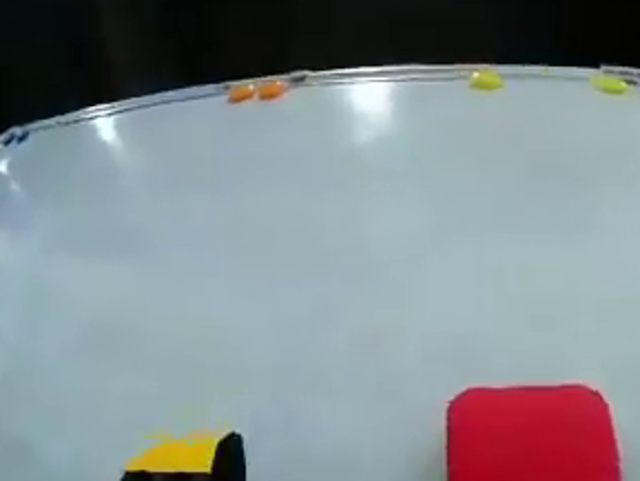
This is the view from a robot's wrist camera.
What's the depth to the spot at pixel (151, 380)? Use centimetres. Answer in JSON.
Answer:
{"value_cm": 20.5}
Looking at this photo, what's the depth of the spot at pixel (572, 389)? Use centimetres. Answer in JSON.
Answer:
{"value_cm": 12.0}
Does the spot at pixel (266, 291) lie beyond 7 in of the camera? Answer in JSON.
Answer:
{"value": true}
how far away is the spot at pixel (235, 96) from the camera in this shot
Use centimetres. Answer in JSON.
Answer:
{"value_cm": 42.4}
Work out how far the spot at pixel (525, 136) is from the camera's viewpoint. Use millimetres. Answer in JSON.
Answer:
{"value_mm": 271}
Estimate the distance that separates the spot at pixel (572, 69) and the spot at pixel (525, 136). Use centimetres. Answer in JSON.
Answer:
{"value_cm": 11.8}
